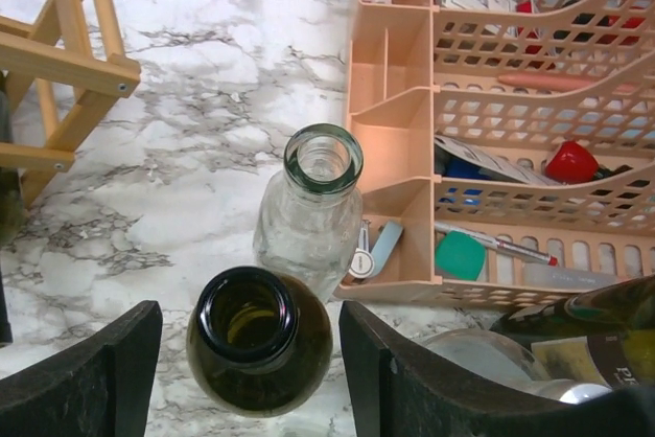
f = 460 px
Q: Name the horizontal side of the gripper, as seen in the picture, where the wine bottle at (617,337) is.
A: right
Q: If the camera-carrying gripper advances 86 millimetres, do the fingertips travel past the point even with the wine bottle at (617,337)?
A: yes
